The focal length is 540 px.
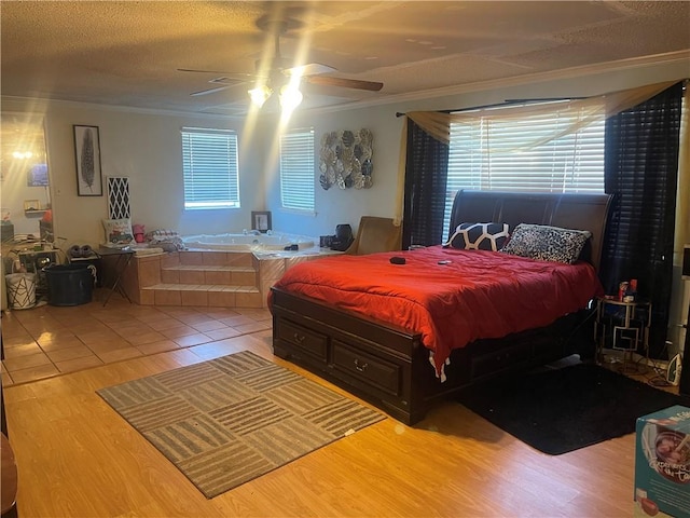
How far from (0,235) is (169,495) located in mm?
4463

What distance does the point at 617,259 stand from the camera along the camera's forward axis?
3.98 m

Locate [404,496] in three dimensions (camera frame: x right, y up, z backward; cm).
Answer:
(26, -105, -238)

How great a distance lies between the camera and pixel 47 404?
330cm

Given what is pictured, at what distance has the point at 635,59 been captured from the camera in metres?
3.77

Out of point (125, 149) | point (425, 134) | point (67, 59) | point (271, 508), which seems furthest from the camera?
point (125, 149)

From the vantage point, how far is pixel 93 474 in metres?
2.54

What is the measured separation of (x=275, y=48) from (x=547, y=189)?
253 cm

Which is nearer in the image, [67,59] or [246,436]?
[246,436]

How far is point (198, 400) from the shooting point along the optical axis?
336 centimetres

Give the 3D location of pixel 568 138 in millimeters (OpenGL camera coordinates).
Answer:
(1781, 957, -4297)

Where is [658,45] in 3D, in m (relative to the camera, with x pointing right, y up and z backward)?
(1.97, 1.34, -3.40)

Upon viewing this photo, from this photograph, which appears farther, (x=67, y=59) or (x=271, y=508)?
(x=67, y=59)

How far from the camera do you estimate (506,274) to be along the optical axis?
11.6 ft

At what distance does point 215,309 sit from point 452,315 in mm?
3187

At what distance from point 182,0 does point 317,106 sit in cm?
399

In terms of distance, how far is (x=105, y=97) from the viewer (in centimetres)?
568

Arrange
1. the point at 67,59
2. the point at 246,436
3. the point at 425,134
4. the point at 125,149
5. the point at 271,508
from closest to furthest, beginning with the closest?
the point at 271,508, the point at 246,436, the point at 67,59, the point at 425,134, the point at 125,149

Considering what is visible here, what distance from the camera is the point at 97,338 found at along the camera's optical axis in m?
4.57

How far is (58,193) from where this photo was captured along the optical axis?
239 inches

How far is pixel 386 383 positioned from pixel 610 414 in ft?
4.33

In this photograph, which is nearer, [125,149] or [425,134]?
[425,134]

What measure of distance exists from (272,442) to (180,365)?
1.42 meters
